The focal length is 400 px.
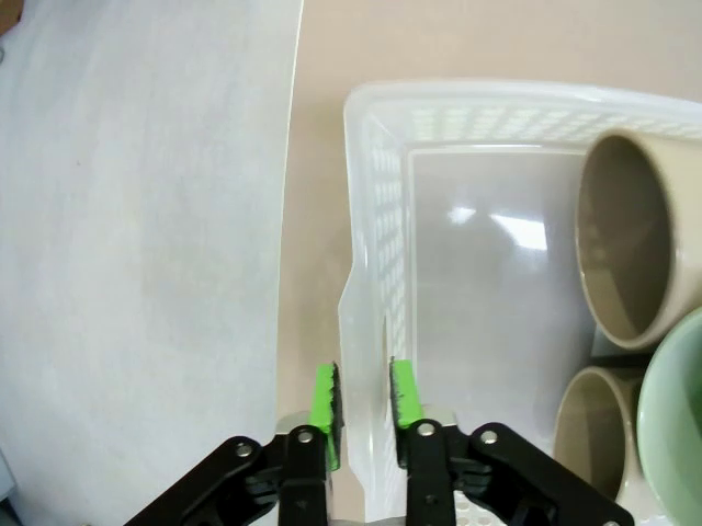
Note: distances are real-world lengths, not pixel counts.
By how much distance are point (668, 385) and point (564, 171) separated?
0.112 metres

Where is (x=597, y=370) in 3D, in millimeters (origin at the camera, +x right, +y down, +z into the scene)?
(118, 49, 161)

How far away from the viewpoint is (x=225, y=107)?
3.429 ft

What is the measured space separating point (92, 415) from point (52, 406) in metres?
0.372

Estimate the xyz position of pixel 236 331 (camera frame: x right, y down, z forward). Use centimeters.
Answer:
(-35.8, 19.7, 119.9)

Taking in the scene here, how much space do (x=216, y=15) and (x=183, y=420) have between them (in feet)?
4.616

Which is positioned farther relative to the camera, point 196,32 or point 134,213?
point 134,213

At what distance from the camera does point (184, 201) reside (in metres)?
1.142

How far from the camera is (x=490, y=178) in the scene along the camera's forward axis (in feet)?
0.597

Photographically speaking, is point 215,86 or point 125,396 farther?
point 125,396

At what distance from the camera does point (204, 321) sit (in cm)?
122.1

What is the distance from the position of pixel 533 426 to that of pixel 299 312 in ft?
0.507

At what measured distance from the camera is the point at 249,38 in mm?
983

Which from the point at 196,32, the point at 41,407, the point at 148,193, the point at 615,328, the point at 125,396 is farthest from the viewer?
the point at 41,407

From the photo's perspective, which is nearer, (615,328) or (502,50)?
(615,328)

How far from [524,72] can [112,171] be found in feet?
4.548

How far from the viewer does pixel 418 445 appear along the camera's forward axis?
0.096 metres

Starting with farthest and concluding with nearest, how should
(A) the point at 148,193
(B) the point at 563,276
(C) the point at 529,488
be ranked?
(A) the point at 148,193 → (B) the point at 563,276 → (C) the point at 529,488

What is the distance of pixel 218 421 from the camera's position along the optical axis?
1305mm

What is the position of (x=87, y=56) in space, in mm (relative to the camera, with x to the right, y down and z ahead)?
(-992, -799, 1107)

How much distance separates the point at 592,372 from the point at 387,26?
199 mm

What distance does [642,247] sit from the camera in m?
0.141

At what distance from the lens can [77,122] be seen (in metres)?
1.174
